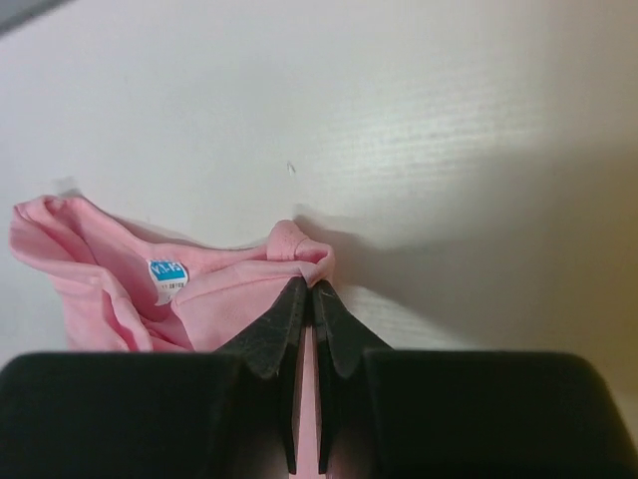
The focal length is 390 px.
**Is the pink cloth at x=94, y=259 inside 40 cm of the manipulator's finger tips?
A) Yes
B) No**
A

